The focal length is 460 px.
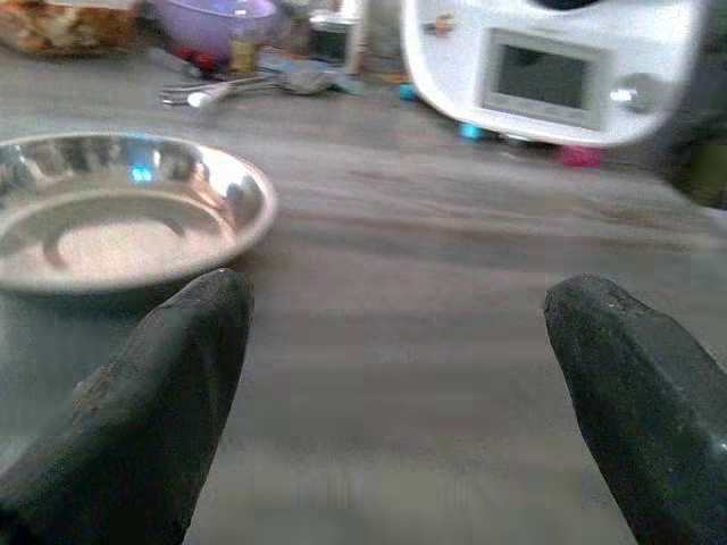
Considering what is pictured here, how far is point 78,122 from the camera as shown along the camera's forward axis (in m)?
0.320

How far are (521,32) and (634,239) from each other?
0.247 meters

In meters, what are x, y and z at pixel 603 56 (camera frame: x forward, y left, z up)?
(0.433, -0.228, 0.199)

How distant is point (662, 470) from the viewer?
63 millimetres

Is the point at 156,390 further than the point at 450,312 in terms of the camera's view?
No

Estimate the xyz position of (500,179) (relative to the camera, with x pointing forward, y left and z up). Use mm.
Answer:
(355, -106, 67)

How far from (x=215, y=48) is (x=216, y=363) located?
0.499 metres

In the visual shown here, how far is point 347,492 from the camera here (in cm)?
12.7

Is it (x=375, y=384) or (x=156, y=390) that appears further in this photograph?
(x=375, y=384)

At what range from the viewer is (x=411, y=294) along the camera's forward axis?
20.9 cm

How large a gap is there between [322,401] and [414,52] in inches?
15.11

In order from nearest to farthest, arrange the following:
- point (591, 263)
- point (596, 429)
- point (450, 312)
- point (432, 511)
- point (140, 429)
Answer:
1. point (140, 429)
2. point (596, 429)
3. point (432, 511)
4. point (450, 312)
5. point (591, 263)

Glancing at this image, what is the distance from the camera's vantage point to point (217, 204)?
0.228 metres

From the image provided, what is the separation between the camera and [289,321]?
0.181m

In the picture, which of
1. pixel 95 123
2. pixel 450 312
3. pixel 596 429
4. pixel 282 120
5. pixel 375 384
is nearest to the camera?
pixel 596 429

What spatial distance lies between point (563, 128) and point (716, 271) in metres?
0.202

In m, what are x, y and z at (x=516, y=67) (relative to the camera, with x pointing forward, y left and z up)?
(0.433, -0.145, 0.188)

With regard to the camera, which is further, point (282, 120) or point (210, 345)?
point (282, 120)

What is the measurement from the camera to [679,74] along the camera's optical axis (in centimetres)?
43.0

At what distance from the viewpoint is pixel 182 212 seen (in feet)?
0.761

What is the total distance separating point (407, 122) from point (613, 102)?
19.5 cm

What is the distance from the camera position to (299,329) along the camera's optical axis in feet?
0.583

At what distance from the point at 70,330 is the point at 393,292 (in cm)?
12.6
